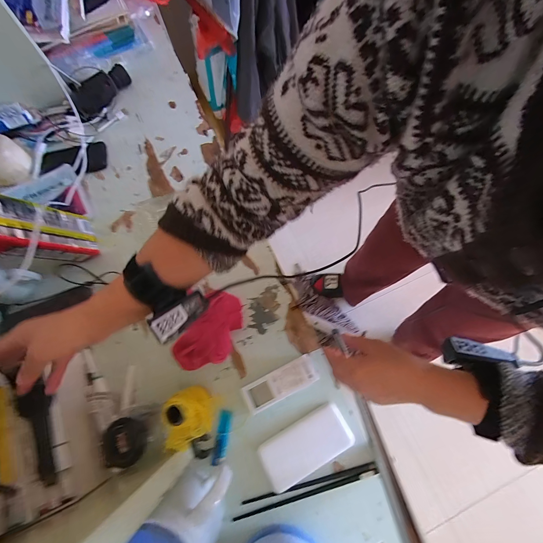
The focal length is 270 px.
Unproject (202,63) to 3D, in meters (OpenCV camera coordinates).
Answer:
(-0.251, -0.753, 0.976)

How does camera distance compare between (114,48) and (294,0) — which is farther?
(294,0)

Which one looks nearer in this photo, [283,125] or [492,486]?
[283,125]

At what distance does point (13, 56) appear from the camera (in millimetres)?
500

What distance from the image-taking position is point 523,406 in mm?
248

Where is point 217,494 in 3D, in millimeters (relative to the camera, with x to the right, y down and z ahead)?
(-69, 282, 332)

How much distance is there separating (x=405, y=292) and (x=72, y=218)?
44.29 inches

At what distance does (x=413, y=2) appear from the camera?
140 mm

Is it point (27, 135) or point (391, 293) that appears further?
point (391, 293)

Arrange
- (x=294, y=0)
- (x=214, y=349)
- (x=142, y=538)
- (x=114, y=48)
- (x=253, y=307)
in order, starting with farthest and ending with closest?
1. (x=294, y=0)
2. (x=114, y=48)
3. (x=253, y=307)
4. (x=214, y=349)
5. (x=142, y=538)

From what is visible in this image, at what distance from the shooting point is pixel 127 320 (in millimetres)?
309

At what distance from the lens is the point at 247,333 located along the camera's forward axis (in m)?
0.467

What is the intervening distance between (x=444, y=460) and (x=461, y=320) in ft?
2.087

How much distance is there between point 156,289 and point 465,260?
0.306 metres

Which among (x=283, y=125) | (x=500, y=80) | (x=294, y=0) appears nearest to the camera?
(x=500, y=80)

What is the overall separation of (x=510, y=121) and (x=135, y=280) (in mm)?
334

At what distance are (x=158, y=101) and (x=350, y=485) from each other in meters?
0.828

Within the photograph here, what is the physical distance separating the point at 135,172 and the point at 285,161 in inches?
18.52

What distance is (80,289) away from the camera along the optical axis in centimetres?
47.3

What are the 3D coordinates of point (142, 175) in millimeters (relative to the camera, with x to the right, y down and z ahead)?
(-275, -203, 566)

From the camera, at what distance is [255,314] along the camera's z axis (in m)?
0.478

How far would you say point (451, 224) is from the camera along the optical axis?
0.223m

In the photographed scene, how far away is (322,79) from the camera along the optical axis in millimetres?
184
